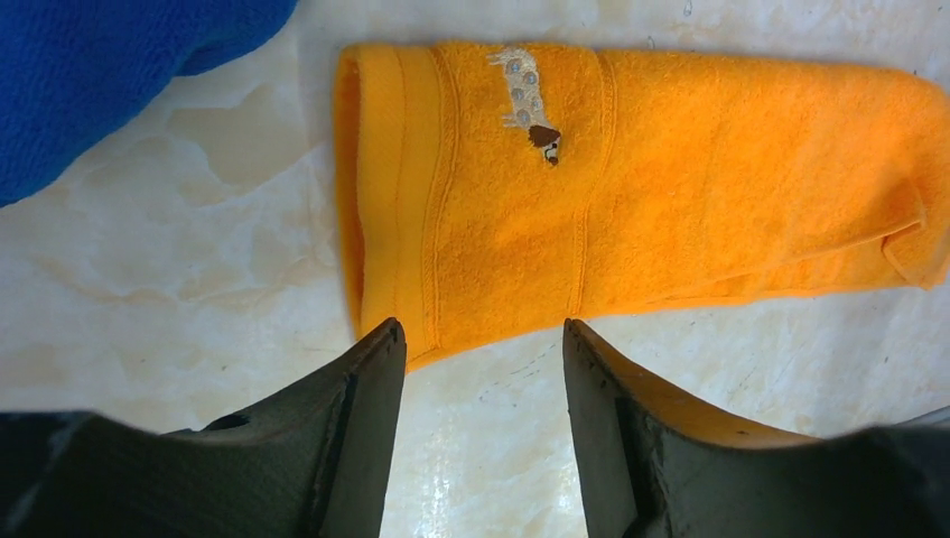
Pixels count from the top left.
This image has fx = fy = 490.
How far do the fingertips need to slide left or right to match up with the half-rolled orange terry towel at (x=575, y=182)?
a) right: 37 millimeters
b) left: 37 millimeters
a

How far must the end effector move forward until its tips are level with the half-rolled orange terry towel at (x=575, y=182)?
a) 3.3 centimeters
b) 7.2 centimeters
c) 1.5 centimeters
b

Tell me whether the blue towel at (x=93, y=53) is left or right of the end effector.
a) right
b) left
b

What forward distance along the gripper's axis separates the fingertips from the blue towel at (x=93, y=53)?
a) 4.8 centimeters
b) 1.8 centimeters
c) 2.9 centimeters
b

